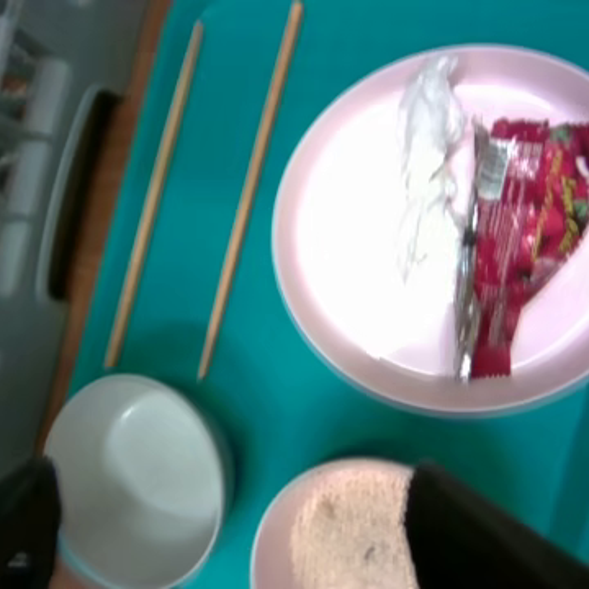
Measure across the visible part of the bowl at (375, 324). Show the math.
Physical size: about 18.8 cm
Edges: (473, 46), (473, 414)
Size in the image = 414 - 46 = 368 px
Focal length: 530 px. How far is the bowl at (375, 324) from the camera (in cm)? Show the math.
Depth = focal length * physical size / size in the image = 530 * 18.8 / 368 = 27.1 cm
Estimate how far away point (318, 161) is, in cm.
31.0
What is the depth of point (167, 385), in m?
0.332
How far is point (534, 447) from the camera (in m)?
0.266
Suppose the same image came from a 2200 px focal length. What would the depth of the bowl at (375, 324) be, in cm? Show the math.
Depth = focal length * physical size / size in the image = 2200 * 18.8 / 368 = 112.4 cm
